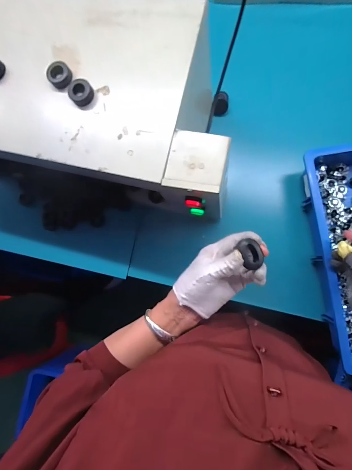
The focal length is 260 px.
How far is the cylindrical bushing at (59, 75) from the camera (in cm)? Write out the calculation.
Endpoints: (49, 64), (69, 84)
Real span ≈ 4.5 cm
Span in pixels = √((69 − 49)² + (84 − 64)²) = 28 px
Distance from the camera = focal length × real span / span in pixels = 260 × 4.5 / 28 = 41.8 cm
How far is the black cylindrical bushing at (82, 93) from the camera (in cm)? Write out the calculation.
Endpoints: (72, 81), (90, 103)
Real span ≈ 4.5 cm
Span in pixels = √((90 − 72)² + (103 − 81)²) = 28 px
Distance from the camera = focal length × real span / span in pixels = 260 × 4.5 / 28 = 41.8 cm
